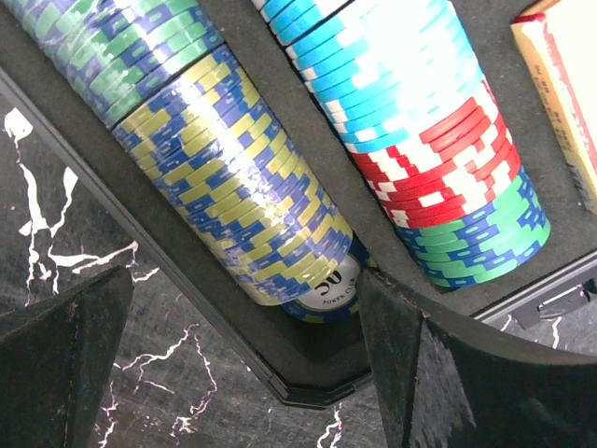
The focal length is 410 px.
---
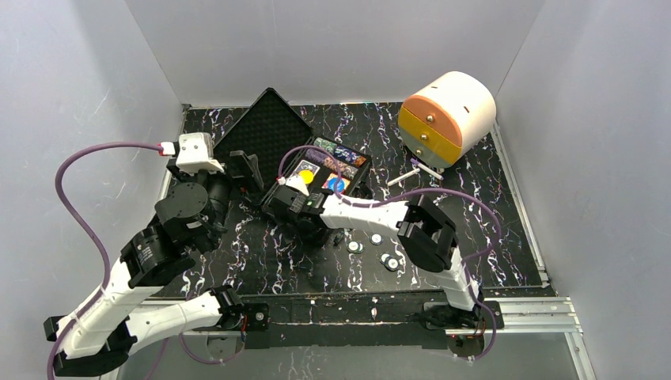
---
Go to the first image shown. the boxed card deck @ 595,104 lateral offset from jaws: Right 0.094 m.
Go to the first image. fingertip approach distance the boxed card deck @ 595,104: 0.008 m.
